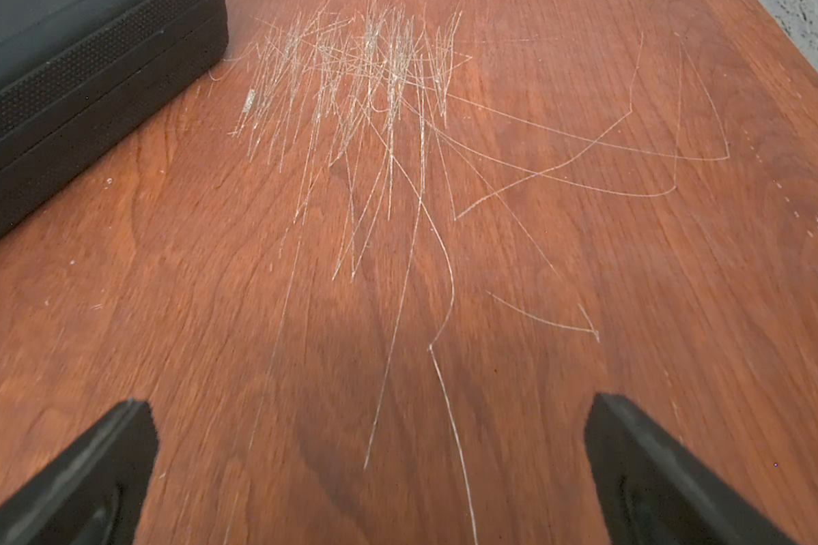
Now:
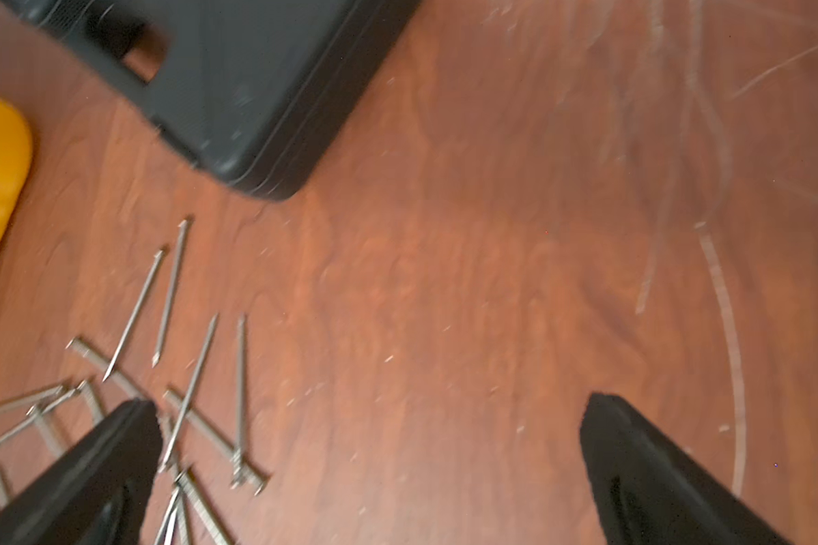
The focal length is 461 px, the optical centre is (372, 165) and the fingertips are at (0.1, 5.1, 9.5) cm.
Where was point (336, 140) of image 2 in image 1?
[8, 240]
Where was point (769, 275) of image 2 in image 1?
[499, 404]
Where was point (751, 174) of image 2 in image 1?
[475, 291]
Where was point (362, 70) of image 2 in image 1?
[65, 153]
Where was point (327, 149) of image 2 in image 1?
out of view
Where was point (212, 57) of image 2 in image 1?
out of view
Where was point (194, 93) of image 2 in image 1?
out of view
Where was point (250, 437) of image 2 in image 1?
out of view
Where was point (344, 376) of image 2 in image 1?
out of view
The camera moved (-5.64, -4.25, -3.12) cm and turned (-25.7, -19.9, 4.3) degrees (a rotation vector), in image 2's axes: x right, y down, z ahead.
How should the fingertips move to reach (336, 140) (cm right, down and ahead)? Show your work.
Same point in image 1: (8, 240)
Lens distortion: small
With the camera's turn undone = (8, 240) rotated by (25.7, 19.9, -4.3) degrees = (214, 50)
Disparity in x = 214 − 336 = -122 px
Pixels from centre = 214 − 372 = -158 px
Depth = (focal length × move right − pixels from centre × move ahead) ÷ disparity = (461 × (-5.64) − (-158) × (-3.12)) ÷ (-122) = (-2600.04 − 492.96) ÷ (-122) = -3093 ÷ (-122) = 25.4 cm
Right of the camera = (x − centre x) × depth ÷ focal length = (336 − 372) × 25.4 ÷ 461 = -2.0 cm
Down from the camera = (y − centre y) × depth ÷ focal length = (140 − 165) × 25.4 ÷ 461 = -1.4 cm
Offset = (right, down, depth) − fingertips = (-2.0, -1.4, 25.4) − (0.1, 5.1, 9.5) = (-2.1, -6.5, 15.9) cm
Between the fingers? no
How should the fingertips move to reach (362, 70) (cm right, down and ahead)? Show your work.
Same point in image 1: (65, 153)
Lens distortion: small
With the camera's turn undone = (65, 153) rotated by (25.7, 19.9, -4.3) degrees = (235, -36)
Disparity in x = 235 − 362 = -127 px
Pixels from centre = 235 − 372 = -137 px
Depth = (focal length × move right − pixels from centre × move ahead) ÷ disparity = (461 × (-5.64) − (-137) × (-3.12)) ÷ (-127) = (-2600.04 − 427.44) ÷ (-127) = -3027.48 ÷ (-127) = 23.8 cm
Right of the camera ≈ -0.5 cm
Down from the camera ≈ -4.6 cm
Offset = (right, down, depth) − fingertips = (-0.5, -4.6, 23.8) − (0.1, 5.1, 9.5) = (-0.6, -9.7, 14.3) cm
Between the fingers? no
